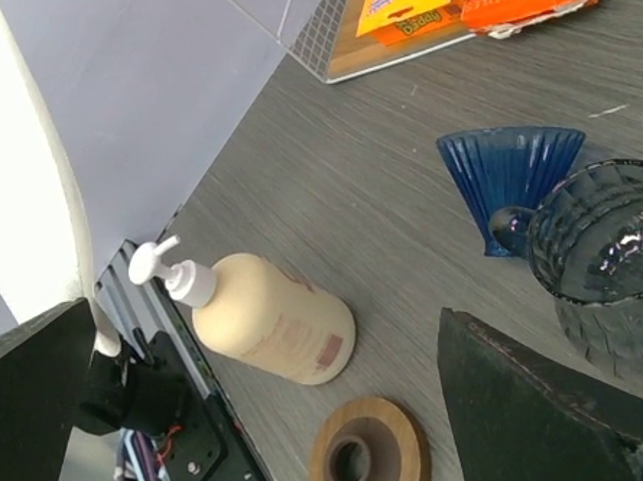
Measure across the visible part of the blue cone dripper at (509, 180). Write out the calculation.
Real size: about 7.5 cm
Edges: (466, 200), (579, 149)
Size in pixels = sqrt((579 - 466)^2 + (200 - 149)^2) = 124 px
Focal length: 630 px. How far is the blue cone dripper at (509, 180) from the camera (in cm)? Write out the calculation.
Distance from the camera = focal length * real size / size in pixels = 630 * 7.5 / 124 = 38.1 cm
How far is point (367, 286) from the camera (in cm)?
52.1
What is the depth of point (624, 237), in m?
0.345
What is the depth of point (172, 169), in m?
0.847
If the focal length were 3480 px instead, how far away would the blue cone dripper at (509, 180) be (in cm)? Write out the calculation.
Distance from the camera = focal length * real size / size in pixels = 3480 * 7.5 / 124 = 210.5 cm
